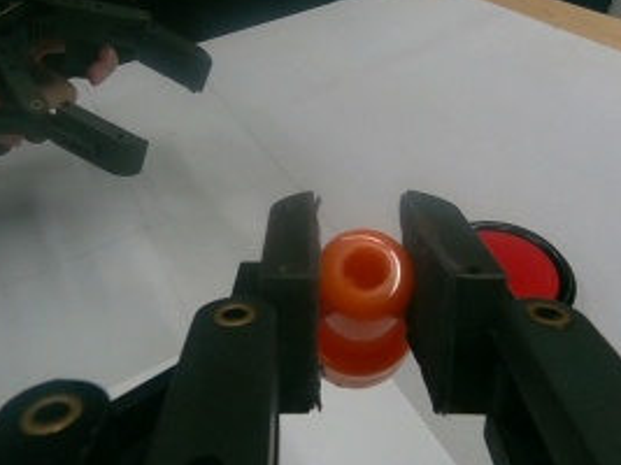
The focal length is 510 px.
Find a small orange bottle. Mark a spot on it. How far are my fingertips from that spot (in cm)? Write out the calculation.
Where the fingertips would meet: pixel (355, 245), depth: about 11.2 cm
Small orange bottle: pixel (366, 263), depth: about 9.2 cm
Forward = object depth - fingertip depth = 9.2 - 11.2 = -2.0 cm
Right of the fingertips: about 0.0 cm
Down from the fingertips: about 0.2 cm
Total distance = sqrt(forward^2 + right^2 + down^2) = sqrt((-2.0)^2 + 0.0^2 + 0.2^2) = 2.0 cm
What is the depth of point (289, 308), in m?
0.076
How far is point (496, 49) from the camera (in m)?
0.428
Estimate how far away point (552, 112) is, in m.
0.348
